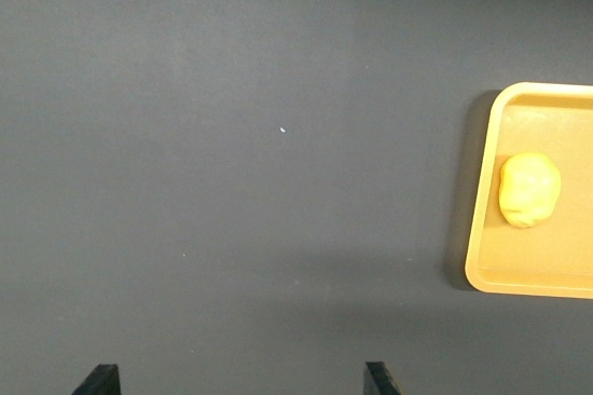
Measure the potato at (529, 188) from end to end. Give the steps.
Actual span ≈ 9.0 cm
Endpoints: (529, 152), (529, 227)
Span in the image = 227 - 152 = 75 px
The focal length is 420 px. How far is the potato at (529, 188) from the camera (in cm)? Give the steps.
Distance from the camera = focal length · actual span / span in the image = 420 · 9.0 / 75 = 50.4 cm
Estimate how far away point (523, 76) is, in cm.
51.6
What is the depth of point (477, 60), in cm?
51.4
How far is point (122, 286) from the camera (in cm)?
59.3
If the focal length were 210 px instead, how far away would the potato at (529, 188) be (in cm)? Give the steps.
Distance from the camera = focal length · actual span / span in the image = 210 · 9.0 / 75 = 25.2 cm
